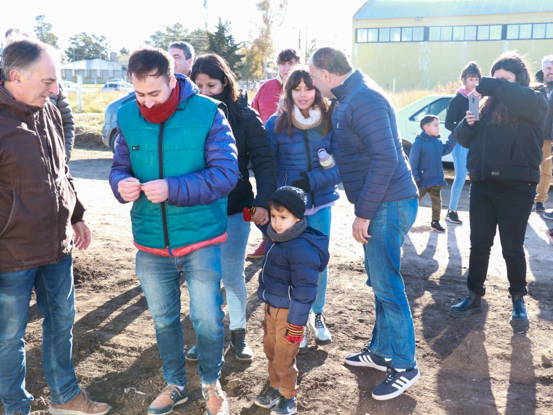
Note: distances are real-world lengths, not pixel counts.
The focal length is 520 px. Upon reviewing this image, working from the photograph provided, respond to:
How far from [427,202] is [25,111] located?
23.3ft

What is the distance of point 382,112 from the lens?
2855 mm

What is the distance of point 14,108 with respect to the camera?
7.91 feet

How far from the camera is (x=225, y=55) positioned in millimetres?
29212

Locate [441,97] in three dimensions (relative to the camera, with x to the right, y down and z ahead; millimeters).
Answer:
(3327, -2219, 10426)

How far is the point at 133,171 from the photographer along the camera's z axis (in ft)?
9.09

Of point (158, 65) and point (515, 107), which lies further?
point (515, 107)

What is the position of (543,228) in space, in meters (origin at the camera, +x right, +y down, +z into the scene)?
(3.53, 0.28, 6.85)

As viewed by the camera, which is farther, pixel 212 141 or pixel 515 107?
pixel 515 107

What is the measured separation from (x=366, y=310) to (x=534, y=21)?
39.0 m

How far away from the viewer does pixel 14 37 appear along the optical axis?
394 centimetres

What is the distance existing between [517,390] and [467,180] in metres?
8.14

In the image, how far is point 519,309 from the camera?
13.2 feet

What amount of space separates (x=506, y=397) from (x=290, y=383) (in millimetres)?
1310

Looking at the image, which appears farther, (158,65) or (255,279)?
(255,279)

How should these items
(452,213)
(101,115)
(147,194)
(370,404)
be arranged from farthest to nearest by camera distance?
(101,115) → (452,213) → (370,404) → (147,194)

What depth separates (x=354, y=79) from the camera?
2.96 meters

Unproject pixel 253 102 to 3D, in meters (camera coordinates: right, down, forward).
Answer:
(-0.26, -1.18, 5.80)

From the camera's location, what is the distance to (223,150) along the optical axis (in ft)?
8.82

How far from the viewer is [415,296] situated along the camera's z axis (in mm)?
4627

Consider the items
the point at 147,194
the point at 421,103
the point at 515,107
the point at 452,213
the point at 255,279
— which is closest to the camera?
the point at 147,194

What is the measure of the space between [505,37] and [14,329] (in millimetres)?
41045

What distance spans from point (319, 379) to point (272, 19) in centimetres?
3556
